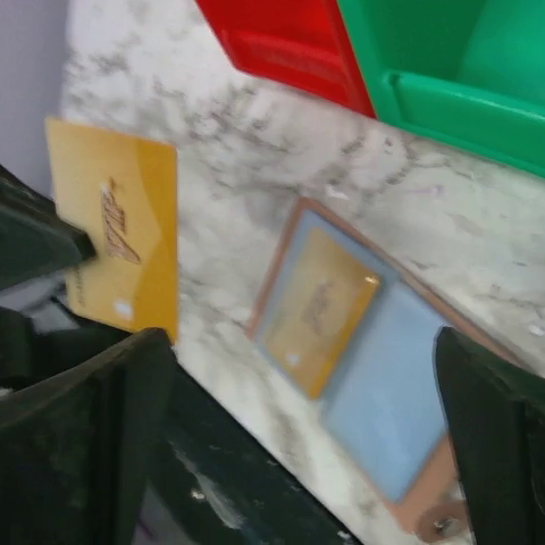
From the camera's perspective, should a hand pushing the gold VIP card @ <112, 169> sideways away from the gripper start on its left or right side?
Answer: Right
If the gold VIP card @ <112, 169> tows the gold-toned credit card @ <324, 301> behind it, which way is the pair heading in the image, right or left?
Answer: Left
